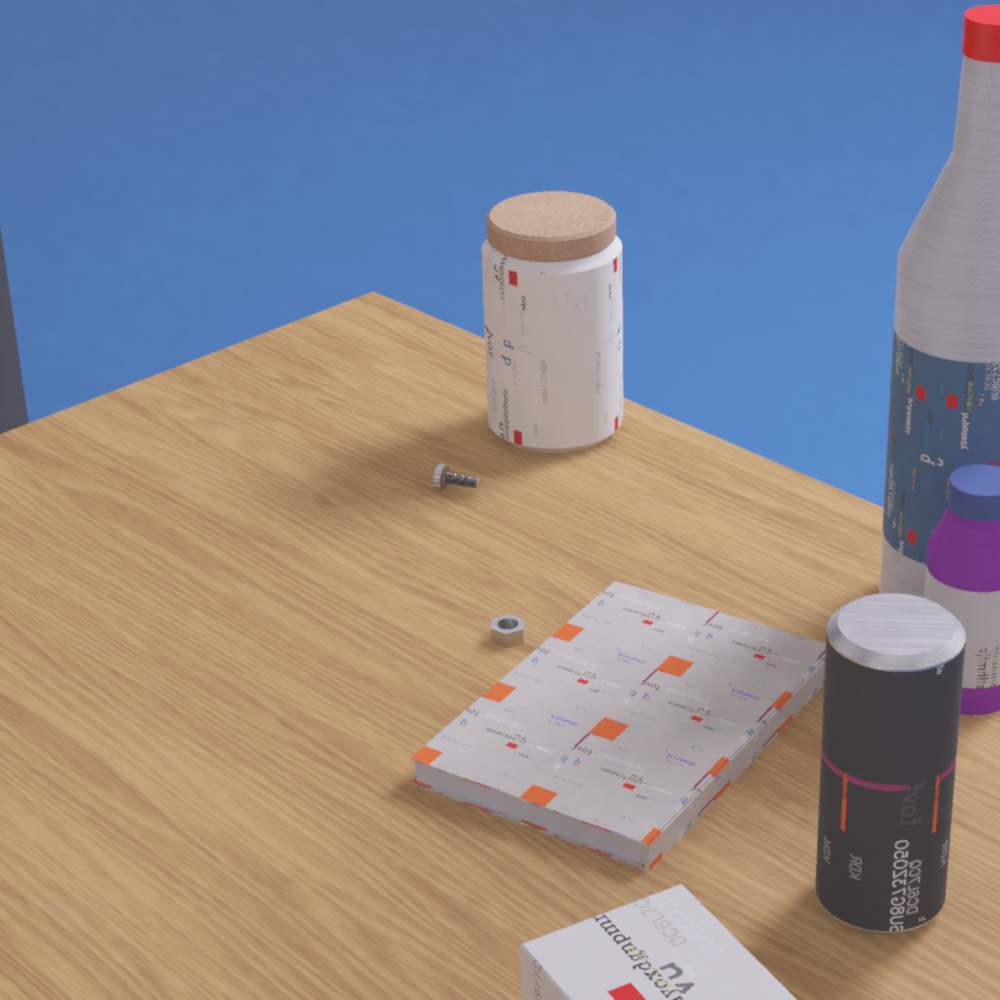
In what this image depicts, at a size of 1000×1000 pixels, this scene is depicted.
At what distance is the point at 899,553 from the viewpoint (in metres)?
1.119

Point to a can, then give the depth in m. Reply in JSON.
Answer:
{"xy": [888, 761], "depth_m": 0.885}

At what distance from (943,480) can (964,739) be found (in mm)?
123

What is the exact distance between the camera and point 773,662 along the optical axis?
42.68 inches

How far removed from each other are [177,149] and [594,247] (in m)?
2.693

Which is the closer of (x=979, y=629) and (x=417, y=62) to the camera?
(x=979, y=629)

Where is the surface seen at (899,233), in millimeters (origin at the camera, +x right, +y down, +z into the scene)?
(595, -397, 3422)

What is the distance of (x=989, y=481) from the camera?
103.0 centimetres

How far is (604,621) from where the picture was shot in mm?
1121

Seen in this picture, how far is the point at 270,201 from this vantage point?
361.8cm

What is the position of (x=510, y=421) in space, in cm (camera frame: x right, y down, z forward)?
(0.6, -4.5, 130.3)

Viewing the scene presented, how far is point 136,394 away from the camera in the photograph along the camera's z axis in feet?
4.572

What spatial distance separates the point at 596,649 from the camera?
43.26 inches

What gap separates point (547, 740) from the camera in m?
1.033

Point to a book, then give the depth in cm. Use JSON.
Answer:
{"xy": [625, 723], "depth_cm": 104.3}

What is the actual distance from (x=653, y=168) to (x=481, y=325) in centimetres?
65.3

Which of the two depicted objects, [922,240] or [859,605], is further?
[922,240]

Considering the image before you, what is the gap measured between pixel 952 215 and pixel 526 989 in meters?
0.419

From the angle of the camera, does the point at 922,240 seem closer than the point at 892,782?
No
